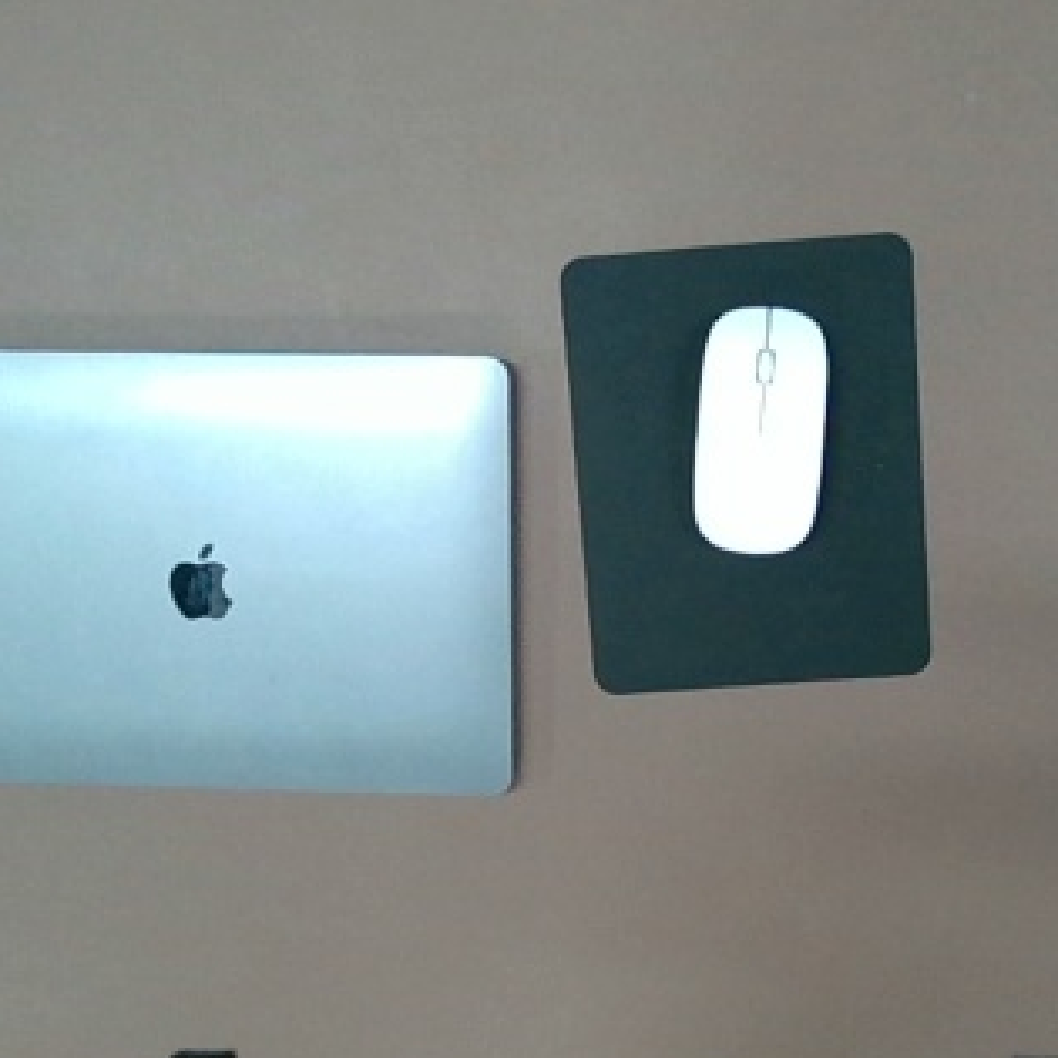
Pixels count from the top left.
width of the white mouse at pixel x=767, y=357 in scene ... 5.9 cm
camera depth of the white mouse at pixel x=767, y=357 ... 59.0 cm
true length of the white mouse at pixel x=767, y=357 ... 11.2 cm
